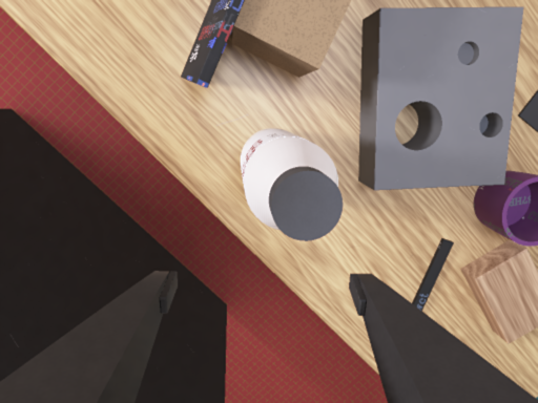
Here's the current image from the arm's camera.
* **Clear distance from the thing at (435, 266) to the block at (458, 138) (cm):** 5.1
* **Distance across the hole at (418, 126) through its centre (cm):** 3.3
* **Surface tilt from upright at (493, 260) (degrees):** 1
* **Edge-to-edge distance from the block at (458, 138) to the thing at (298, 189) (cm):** 4.2
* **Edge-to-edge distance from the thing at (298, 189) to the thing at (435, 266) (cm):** 13.0
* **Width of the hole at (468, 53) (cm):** 1.5
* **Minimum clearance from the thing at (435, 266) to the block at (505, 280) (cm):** 1.7
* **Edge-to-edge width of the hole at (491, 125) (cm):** 1.7
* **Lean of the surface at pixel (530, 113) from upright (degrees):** 89
